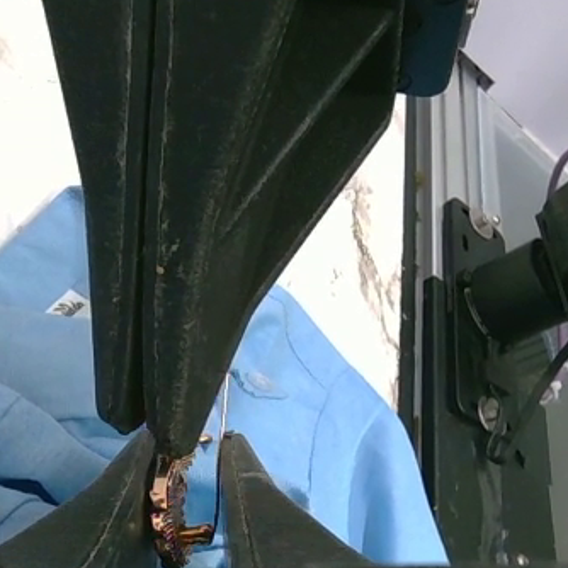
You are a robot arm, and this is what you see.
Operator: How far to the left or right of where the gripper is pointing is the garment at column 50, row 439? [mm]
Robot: 36 mm to the left
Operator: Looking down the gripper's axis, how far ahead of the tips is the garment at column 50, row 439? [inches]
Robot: 0.4 in
